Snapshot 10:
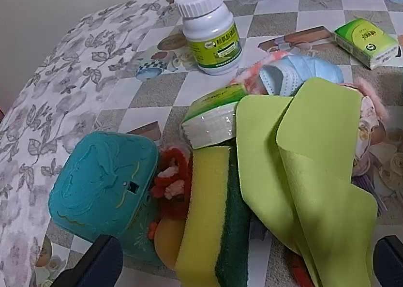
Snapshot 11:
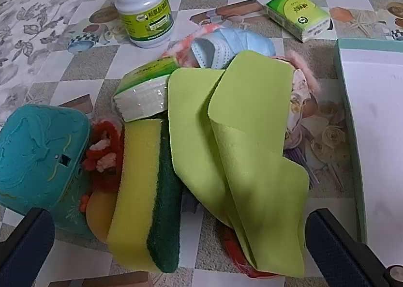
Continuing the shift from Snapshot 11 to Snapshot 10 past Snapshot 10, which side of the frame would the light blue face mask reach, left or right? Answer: Right
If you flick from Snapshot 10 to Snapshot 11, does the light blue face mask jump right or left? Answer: Left
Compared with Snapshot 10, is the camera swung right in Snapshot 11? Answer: Yes
